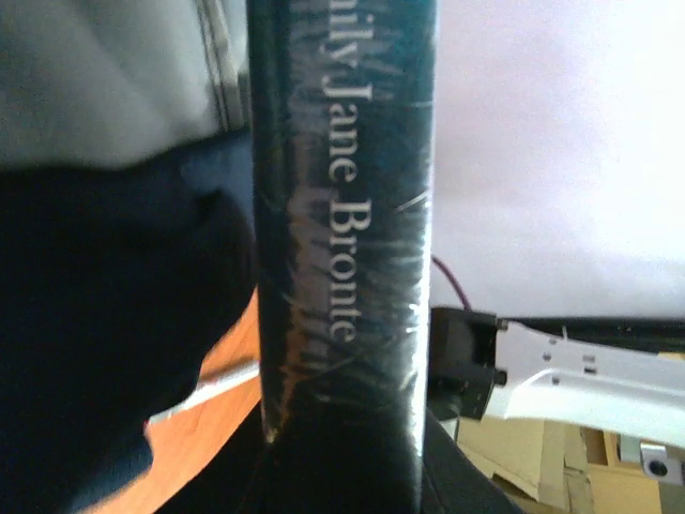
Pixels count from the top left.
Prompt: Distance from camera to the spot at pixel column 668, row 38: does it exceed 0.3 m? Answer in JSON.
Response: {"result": true}

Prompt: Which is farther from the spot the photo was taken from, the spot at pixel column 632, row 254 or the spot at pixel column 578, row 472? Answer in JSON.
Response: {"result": "spot at pixel column 578, row 472"}

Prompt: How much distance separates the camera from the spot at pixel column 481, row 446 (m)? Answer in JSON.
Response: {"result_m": 3.003}

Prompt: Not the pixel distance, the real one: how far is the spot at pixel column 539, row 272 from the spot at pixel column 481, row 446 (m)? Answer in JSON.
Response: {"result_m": 2.810}

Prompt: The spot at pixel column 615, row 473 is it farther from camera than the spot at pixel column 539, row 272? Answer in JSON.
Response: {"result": true}

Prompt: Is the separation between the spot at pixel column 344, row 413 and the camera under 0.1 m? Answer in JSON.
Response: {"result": true}

